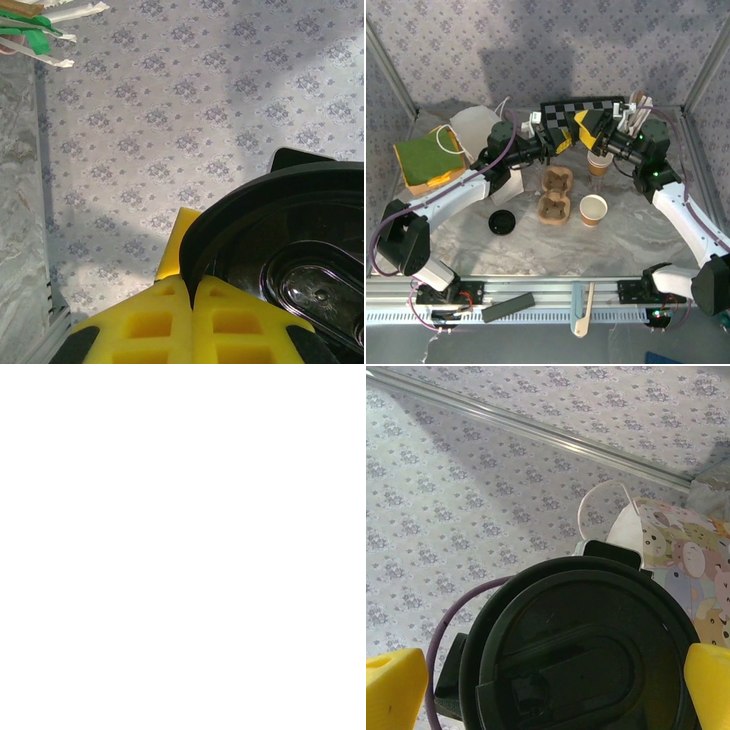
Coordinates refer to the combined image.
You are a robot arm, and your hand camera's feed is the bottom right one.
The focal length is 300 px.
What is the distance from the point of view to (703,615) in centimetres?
28.6

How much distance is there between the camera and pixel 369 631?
2.376 feet

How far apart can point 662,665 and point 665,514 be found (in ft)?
1.00

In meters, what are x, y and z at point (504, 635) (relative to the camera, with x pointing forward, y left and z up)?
(0.098, 0.014, -0.029)

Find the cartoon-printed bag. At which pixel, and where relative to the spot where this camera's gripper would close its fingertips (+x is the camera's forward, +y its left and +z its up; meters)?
(704, 570), offset (0.223, -0.167, 0.010)

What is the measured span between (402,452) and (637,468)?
2.123 feet

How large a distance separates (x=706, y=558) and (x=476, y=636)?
11.89 inches

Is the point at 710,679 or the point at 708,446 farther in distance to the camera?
the point at 708,446

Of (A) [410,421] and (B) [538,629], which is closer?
(B) [538,629]

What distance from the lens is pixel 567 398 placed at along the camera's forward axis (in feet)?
2.21

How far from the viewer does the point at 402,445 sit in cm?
78.9

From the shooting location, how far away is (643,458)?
2.692 ft

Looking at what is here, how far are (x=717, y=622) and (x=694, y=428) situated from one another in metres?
0.51

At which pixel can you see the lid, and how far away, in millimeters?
(575, 654), 99 millimeters

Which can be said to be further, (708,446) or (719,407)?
(708,446)

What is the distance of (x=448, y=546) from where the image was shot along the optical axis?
76.9 centimetres

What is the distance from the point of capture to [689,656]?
0.09 metres

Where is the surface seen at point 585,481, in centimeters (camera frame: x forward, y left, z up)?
(83.3, -10.6, 18.7)

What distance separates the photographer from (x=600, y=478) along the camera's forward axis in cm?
83.9
